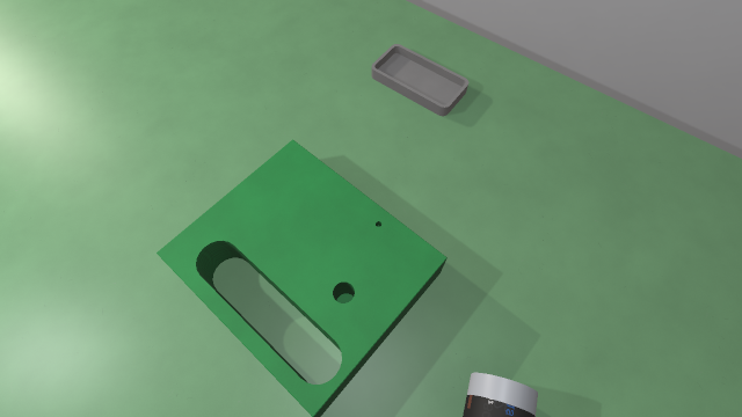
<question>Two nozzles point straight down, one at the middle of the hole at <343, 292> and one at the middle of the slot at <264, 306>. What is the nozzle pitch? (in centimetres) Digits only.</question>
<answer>6</answer>
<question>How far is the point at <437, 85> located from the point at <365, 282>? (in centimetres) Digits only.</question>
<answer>25</answer>
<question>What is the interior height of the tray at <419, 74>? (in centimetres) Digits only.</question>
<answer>1</answer>
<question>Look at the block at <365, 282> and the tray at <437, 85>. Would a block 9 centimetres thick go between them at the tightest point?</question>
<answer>yes</answer>
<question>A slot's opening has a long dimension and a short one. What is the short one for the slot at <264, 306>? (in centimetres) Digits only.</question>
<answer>3</answer>
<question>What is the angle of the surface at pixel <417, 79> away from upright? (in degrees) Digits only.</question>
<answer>90</answer>
